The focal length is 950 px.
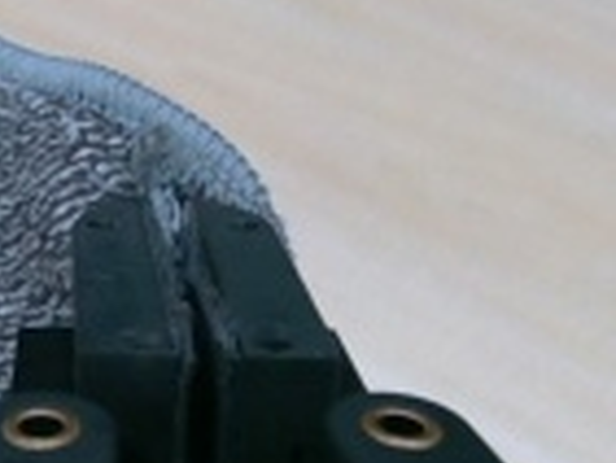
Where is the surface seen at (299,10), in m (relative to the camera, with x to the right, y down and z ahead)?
(-0.004, -0.079, 0.345)

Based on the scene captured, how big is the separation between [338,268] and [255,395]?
19.0 centimetres

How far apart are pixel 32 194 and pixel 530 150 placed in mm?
226

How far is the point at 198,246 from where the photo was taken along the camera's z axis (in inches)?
3.75

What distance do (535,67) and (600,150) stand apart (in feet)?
0.133

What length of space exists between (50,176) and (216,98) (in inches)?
8.09

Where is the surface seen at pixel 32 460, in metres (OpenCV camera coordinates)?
(-0.019, 0.016, 0.063)

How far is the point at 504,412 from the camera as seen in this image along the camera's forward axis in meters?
0.244

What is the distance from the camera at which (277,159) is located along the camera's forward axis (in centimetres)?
29.4

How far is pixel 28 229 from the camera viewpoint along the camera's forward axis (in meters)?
0.106

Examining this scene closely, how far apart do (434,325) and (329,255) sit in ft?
0.109

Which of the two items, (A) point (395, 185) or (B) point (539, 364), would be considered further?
(A) point (395, 185)

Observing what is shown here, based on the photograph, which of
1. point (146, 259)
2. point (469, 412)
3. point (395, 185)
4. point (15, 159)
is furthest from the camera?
point (395, 185)

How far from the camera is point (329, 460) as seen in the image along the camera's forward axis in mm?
70

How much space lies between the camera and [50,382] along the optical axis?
8.1 cm

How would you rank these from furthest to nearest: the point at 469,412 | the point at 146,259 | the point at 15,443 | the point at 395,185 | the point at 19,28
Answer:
the point at 19,28
the point at 395,185
the point at 469,412
the point at 146,259
the point at 15,443

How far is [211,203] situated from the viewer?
10.2cm

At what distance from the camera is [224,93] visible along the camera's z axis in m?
0.309

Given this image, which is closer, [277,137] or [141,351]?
[141,351]

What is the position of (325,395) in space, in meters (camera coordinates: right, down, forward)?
(0.001, 0.013, 0.078)

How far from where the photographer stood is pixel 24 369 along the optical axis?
8.2 centimetres

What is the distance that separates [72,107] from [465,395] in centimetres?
16.3
